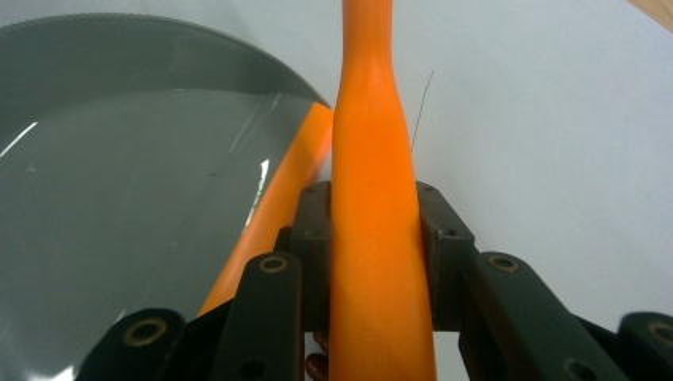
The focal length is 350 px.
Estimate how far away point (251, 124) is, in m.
0.175
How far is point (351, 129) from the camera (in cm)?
10.5
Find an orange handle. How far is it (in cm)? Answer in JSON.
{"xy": [380, 307], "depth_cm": 7.5}
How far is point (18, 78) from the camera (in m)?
0.152
